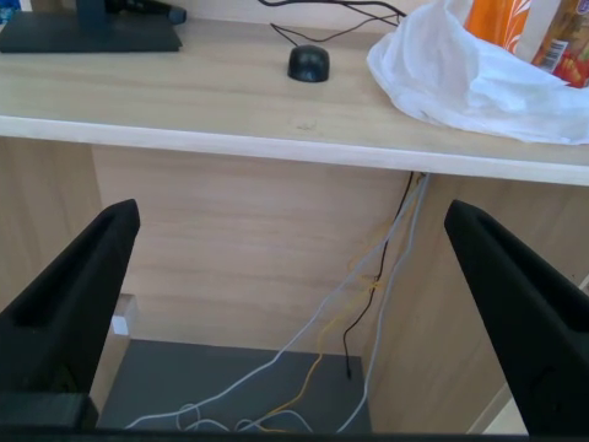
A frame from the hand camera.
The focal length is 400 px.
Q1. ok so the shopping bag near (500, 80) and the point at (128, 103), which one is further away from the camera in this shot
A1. point at (128, 103)

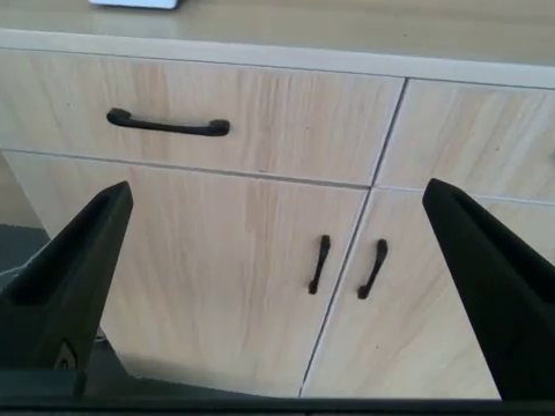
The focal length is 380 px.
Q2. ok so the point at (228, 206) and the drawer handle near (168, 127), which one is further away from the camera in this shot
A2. point at (228, 206)

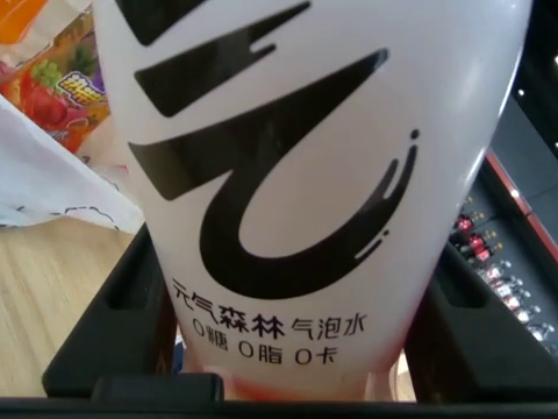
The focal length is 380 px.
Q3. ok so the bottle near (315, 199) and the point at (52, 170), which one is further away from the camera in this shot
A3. point at (52, 170)

